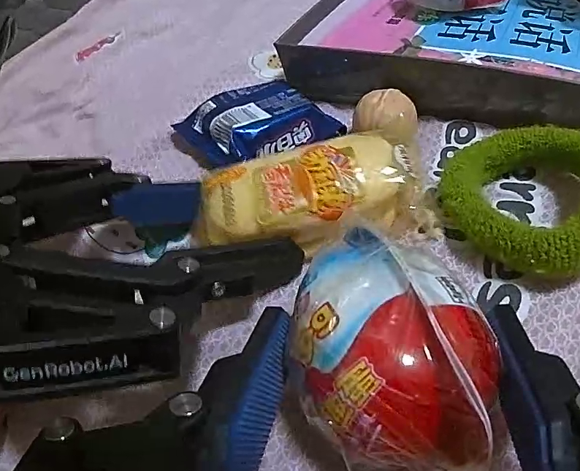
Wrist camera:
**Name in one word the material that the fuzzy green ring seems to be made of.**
Fabric

**Does the camera see pixel [296, 176] at a greater distance than pixel [210, 404]? Answer yes or no.**
Yes

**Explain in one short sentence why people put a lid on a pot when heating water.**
A lid traps heat and steam, so the water boils sooner.

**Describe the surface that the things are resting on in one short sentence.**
They are on a pale pinkish cloth with printed pictures and lettering.

**What's the z-distance of the toy egg seen at [402, 369] from the camera? Answer in inches. Answer in a sentence.**
The toy egg seen at [402, 369] sits about 3.4 inches away.

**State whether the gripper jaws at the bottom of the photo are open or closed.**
Open, around an object

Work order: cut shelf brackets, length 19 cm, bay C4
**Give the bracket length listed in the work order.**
19 cm

